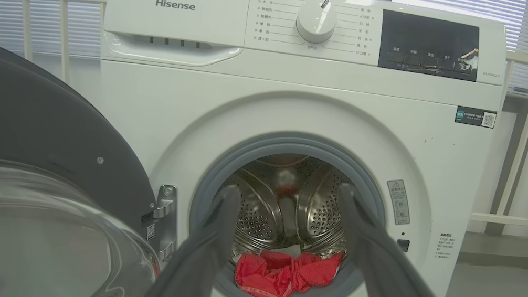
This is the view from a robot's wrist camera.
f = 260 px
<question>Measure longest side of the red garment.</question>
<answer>about 0.188 m</answer>
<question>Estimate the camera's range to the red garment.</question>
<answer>about 0.512 m</answer>
